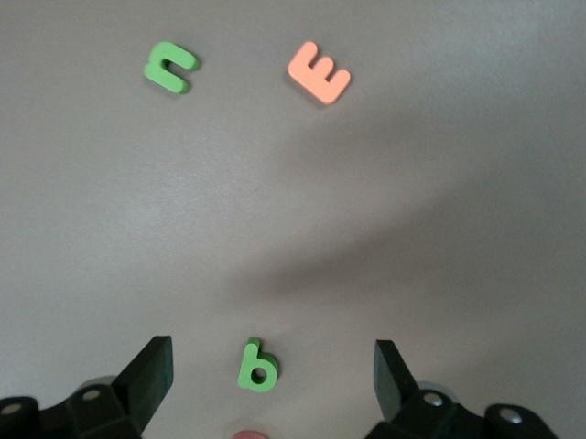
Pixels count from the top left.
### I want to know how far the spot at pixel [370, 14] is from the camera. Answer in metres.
The spot at pixel [370, 14] sits about 0.194 metres away.

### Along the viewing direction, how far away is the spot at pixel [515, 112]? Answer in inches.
Close to 7.8 inches.

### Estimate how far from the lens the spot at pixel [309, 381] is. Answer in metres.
Estimated at 0.234 metres.

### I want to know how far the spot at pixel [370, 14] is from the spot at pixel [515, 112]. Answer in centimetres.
It's about 9.8 centimetres.

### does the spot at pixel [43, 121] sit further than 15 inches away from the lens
No.

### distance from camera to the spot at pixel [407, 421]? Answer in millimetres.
93 millimetres or so.

